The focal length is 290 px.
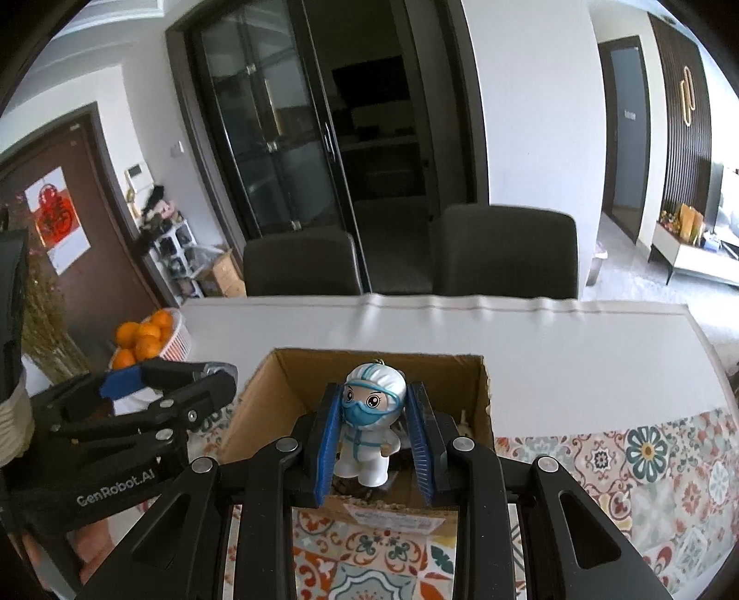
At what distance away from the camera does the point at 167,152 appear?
4.160 feet

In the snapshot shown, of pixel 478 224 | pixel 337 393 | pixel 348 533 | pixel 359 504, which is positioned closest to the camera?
pixel 337 393

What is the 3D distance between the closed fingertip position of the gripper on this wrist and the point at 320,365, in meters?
0.191

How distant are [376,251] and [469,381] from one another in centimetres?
206.0

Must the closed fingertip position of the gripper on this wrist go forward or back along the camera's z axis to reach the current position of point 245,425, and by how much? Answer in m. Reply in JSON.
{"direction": "forward", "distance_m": 0.126}

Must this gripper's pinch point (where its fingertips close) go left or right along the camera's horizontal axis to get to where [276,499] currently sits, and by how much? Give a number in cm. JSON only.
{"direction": "left", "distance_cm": 2.4}

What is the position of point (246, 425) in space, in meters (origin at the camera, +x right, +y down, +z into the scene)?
(-0.131, 0.111, 0.258)

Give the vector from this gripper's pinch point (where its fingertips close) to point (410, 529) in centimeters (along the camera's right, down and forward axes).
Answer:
(3.5, 17.0, 9.1)

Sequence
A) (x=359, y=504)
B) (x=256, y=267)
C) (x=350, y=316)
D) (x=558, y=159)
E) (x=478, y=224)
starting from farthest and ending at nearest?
(x=558, y=159) → (x=256, y=267) → (x=478, y=224) → (x=350, y=316) → (x=359, y=504)

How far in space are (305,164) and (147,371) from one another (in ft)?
4.939

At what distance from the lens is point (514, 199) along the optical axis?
3.677ft

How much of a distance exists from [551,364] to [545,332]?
75 mm

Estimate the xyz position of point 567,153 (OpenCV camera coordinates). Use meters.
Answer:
(0.861, -0.731, 0.888)

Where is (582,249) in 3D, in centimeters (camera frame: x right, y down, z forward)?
(109.9, -36.0, 117.2)

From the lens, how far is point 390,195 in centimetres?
305.4

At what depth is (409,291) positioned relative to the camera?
5.817ft

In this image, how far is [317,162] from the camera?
1332mm

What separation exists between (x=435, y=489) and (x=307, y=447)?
0.128 feet

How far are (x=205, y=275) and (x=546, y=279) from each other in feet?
6.059

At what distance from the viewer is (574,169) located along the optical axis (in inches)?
36.34

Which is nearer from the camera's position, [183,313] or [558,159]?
[183,313]

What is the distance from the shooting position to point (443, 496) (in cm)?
6.4

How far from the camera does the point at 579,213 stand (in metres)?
1.056

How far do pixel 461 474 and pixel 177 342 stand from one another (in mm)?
671

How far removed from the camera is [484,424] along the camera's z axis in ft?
0.706

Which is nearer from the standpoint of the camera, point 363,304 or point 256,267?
point 363,304

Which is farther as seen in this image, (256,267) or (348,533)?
(256,267)
